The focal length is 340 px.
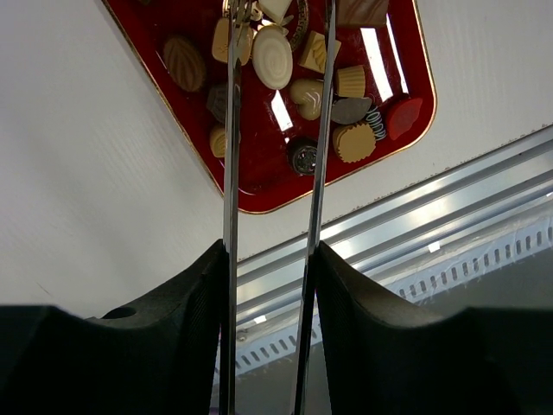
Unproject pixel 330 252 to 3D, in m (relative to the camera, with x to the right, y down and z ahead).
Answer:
(0.021, 0.017, 0.132)

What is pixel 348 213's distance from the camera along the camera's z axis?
0.293m

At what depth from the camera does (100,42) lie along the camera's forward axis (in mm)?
213

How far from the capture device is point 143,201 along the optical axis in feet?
0.872

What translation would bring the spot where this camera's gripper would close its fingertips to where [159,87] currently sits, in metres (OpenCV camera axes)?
(-0.072, -0.095, 0.065)

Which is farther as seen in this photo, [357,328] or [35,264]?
[35,264]

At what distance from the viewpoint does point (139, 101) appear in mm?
232

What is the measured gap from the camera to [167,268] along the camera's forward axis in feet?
0.973

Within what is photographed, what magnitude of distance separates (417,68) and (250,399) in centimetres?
37.7

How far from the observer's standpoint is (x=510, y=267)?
1.130ft

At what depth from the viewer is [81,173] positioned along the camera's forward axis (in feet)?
0.818

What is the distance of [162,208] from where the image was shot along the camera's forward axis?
27.0cm

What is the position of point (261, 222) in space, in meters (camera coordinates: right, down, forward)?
(-0.013, 0.011, 0.287)

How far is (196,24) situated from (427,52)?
152 mm

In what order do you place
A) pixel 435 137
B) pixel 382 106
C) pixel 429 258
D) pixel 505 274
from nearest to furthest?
pixel 382 106 < pixel 435 137 < pixel 429 258 < pixel 505 274

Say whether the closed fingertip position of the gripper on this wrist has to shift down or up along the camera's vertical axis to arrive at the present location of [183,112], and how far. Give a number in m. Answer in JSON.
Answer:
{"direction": "up", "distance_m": 0.082}

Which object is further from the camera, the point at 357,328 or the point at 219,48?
the point at 219,48

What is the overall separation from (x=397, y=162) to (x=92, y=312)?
0.300 m

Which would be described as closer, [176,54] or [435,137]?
[176,54]

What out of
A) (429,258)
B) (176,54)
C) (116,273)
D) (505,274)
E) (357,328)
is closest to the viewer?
(357,328)

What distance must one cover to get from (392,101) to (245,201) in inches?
5.25

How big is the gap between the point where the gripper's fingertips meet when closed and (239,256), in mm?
156

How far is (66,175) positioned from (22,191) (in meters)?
0.035

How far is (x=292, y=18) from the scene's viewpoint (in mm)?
219

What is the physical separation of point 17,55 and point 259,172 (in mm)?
172

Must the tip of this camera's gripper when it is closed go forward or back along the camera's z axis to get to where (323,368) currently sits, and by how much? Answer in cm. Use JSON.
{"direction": "back", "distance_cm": 4.3}

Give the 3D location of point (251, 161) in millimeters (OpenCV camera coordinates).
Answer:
(-20, -37, 259)
